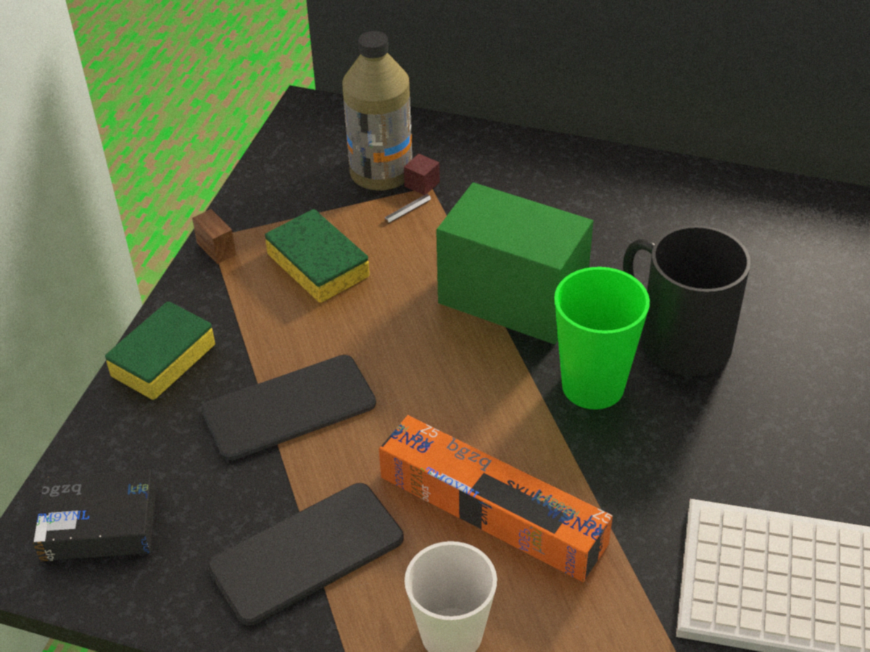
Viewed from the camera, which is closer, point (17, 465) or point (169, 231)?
point (17, 465)

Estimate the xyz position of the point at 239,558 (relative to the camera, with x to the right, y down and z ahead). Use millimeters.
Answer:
(-162, 193, 1083)

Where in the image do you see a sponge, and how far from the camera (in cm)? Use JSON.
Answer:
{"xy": [317, 255], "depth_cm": 131.2}

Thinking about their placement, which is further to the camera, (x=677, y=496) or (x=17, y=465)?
(x=17, y=465)

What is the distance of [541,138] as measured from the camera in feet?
4.876

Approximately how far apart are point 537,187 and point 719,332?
31.7 cm

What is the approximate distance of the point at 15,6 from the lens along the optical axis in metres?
1.502

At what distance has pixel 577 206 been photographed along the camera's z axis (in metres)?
1.401

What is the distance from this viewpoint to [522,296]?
1.234 metres

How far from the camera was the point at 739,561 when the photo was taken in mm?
1062

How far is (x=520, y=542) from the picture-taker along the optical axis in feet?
3.562

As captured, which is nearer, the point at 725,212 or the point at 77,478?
the point at 77,478

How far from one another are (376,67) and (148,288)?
3.943 feet

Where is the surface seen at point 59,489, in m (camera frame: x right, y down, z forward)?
(-0.320, 0.140, 1.114)

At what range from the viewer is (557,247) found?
47.57 inches

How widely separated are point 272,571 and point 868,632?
1.561 feet

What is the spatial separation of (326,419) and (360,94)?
0.360 m

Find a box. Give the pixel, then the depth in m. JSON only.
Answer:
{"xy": [509, 258], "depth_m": 1.209}

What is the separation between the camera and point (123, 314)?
1.923 meters
